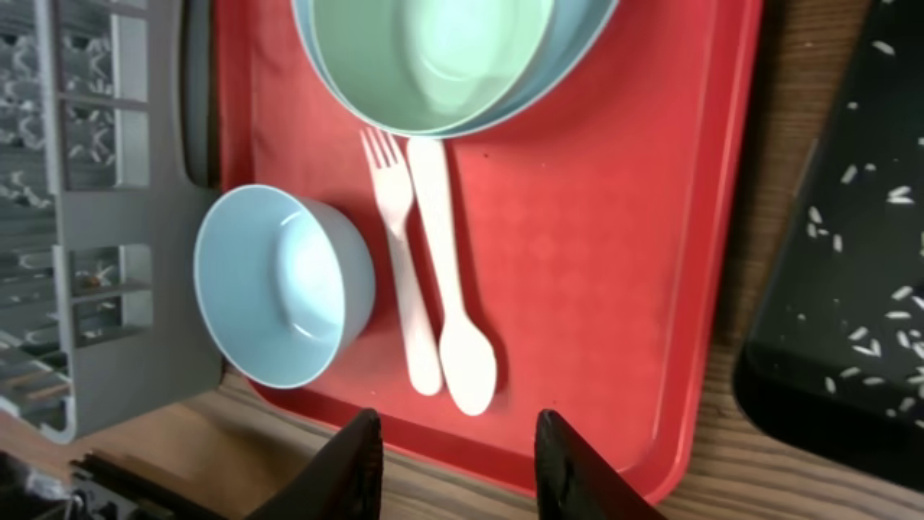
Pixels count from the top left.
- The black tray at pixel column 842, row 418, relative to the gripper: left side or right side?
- right
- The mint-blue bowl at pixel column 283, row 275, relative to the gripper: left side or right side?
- left
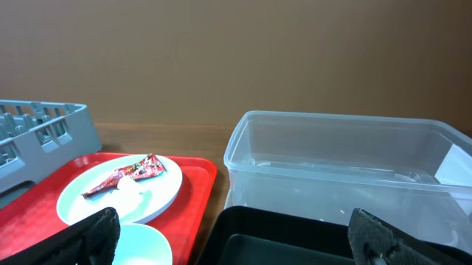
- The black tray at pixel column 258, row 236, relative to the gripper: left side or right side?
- right
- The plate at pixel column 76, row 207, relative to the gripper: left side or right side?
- left
